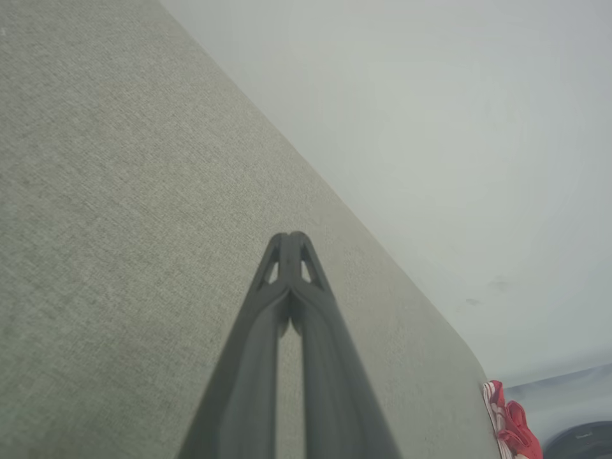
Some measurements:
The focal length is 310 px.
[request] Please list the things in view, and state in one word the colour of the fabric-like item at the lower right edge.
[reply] Red
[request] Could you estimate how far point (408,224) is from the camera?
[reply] 744 millimetres
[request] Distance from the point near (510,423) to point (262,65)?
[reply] 767 millimetres
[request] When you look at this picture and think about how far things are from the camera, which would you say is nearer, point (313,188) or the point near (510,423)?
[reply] point (313,188)
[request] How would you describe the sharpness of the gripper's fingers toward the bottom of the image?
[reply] The fingers appear blurred and out of focus toward the bottom of the image.
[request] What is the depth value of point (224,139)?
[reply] 286 millimetres
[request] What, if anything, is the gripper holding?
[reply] The gripper is not holding anything.
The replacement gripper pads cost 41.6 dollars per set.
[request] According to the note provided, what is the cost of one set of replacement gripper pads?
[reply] 41.6 dollars
